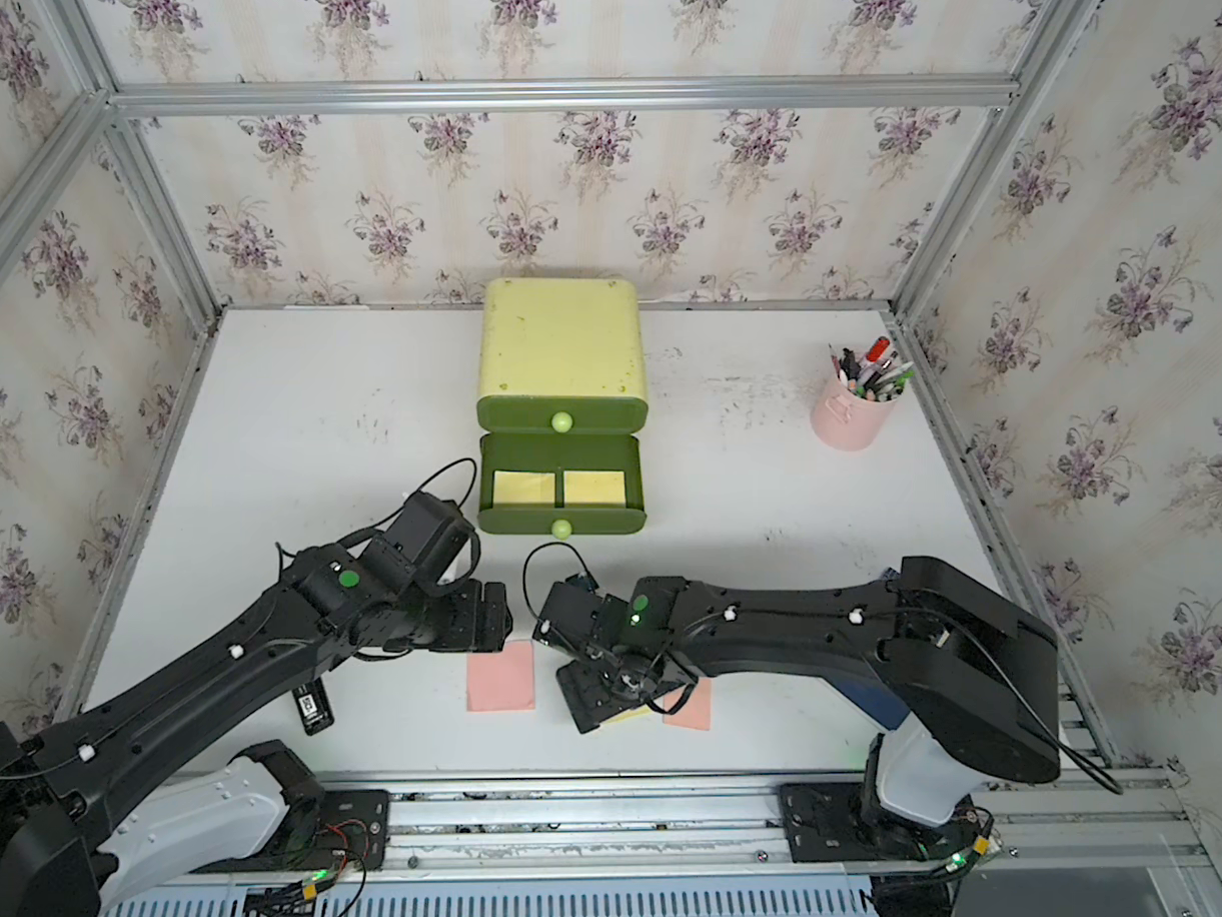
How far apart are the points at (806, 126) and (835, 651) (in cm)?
79.2
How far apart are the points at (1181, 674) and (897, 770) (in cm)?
43.4
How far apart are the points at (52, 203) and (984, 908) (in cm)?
121.9
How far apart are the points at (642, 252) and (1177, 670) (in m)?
0.841
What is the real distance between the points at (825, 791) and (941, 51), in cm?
90.1
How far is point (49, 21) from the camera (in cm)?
85.8
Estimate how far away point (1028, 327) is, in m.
1.011
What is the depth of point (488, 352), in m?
0.880
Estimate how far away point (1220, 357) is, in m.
0.748
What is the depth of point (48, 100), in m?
0.870
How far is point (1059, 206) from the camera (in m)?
0.946
